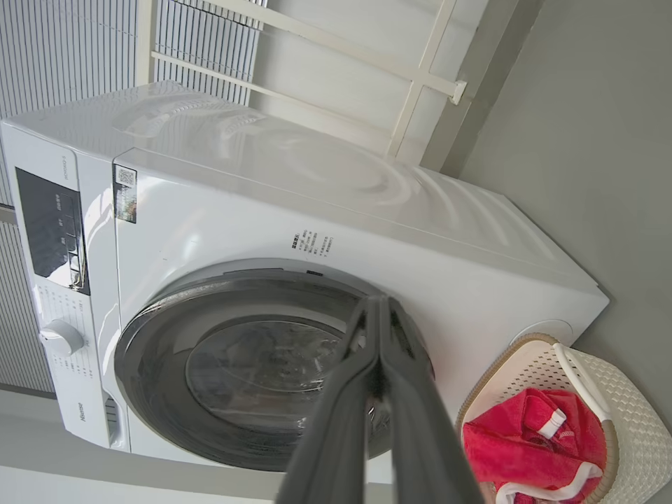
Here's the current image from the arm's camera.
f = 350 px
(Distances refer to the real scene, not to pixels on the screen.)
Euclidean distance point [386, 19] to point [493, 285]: 101 cm.
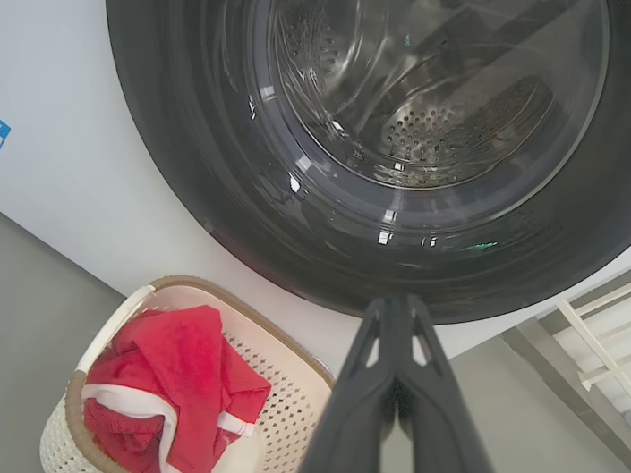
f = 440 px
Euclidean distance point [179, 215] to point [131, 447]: 23 cm.
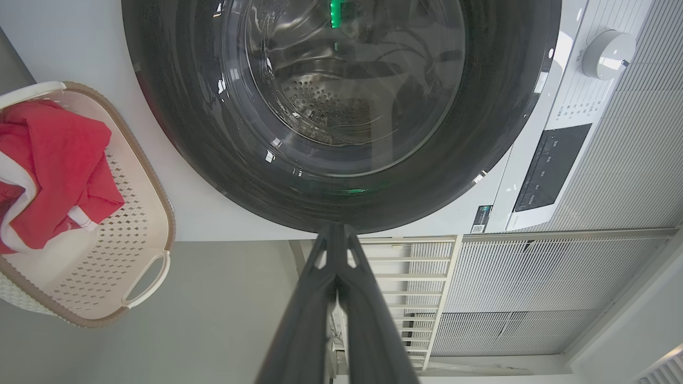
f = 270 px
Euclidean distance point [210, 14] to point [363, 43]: 19 cm.
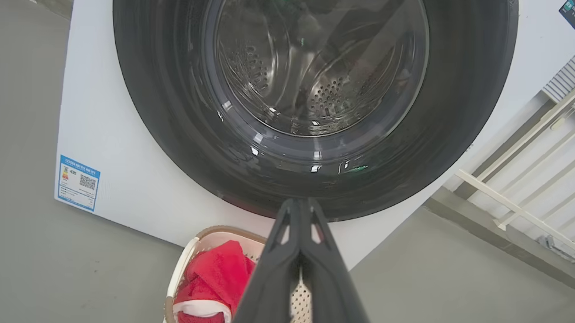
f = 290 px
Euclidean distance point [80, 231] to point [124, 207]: 8 cm.
